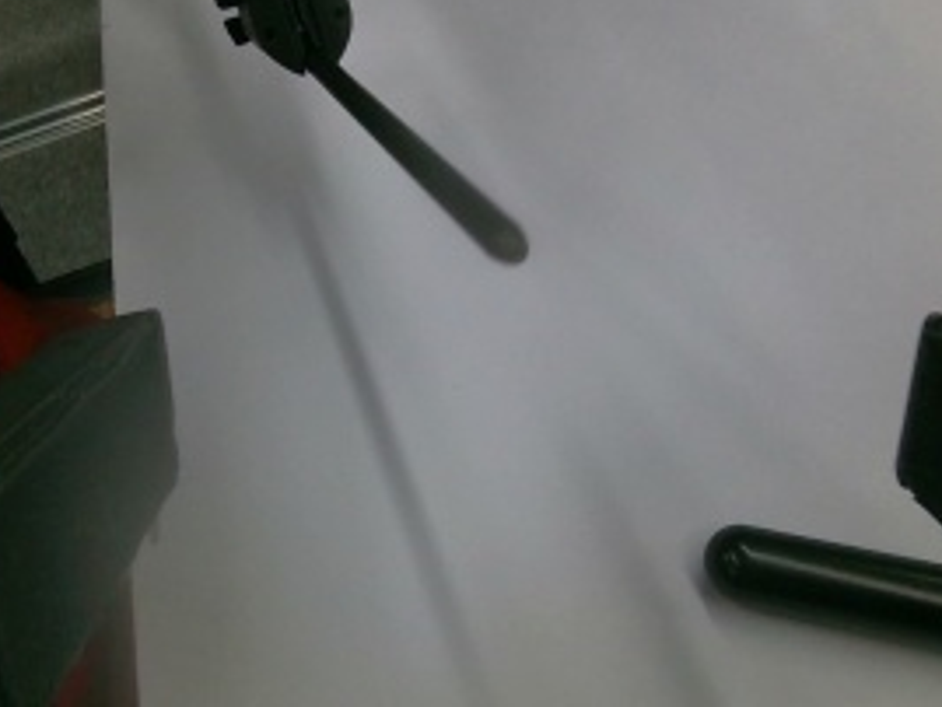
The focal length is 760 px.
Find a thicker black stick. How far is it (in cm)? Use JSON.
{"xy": [845, 579], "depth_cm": 15.5}
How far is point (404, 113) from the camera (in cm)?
26.6
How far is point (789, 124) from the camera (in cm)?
24.0
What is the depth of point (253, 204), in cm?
25.2
